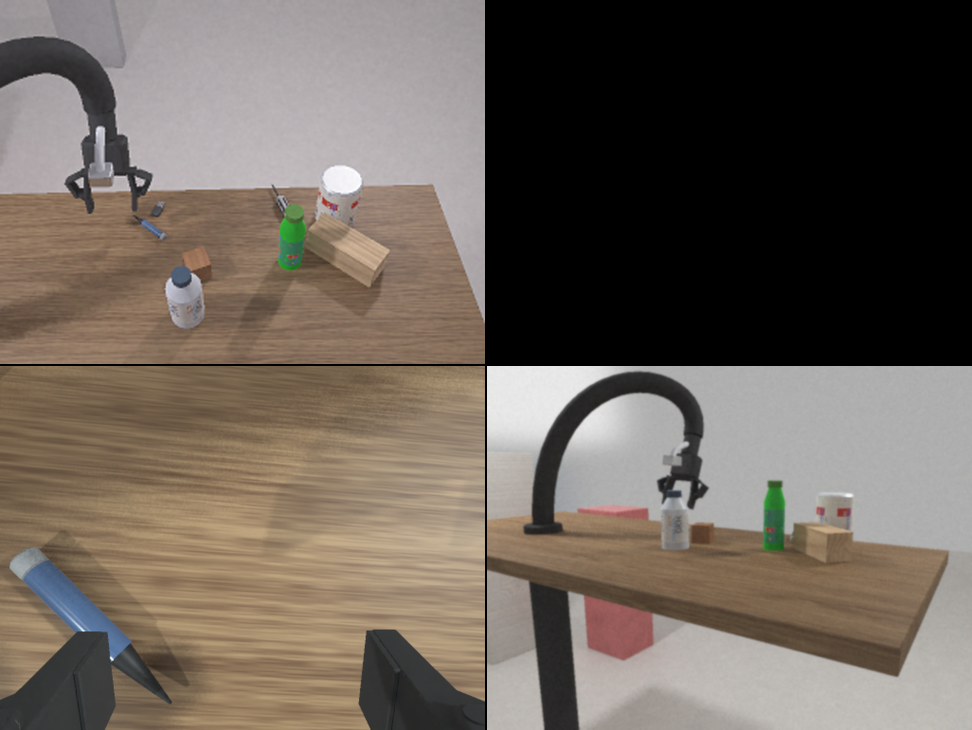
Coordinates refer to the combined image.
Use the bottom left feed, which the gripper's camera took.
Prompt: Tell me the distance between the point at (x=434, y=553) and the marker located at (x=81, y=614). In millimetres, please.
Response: 157 mm.

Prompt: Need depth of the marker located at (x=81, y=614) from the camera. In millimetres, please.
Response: 143 mm.

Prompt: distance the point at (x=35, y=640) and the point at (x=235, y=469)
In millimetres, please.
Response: 113 mm.

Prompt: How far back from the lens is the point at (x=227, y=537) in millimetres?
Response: 162 mm.

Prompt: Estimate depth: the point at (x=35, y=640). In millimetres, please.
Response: 154 mm.

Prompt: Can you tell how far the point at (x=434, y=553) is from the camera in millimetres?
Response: 168 mm.

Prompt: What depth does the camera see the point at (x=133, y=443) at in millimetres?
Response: 162 mm.

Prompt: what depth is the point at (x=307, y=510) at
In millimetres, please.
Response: 165 mm.

